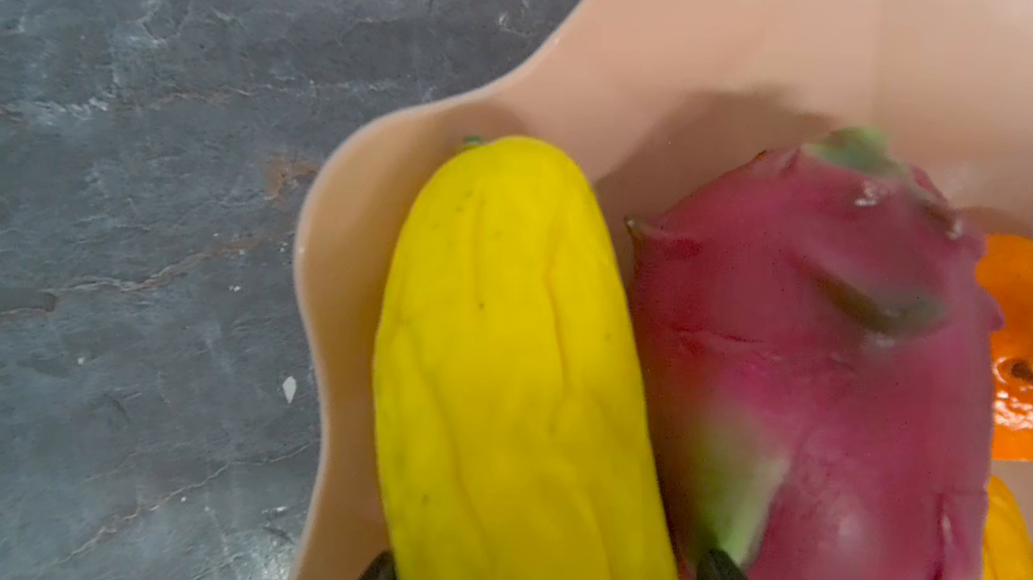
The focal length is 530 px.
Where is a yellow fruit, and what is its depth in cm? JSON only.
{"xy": [519, 490], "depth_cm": 7.7}
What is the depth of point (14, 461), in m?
0.142
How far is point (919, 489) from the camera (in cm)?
9.2
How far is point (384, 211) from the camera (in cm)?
10.0
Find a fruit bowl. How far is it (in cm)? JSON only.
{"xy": [714, 55], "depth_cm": 13.5}
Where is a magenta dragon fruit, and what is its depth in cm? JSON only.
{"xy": [815, 315], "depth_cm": 9.4}
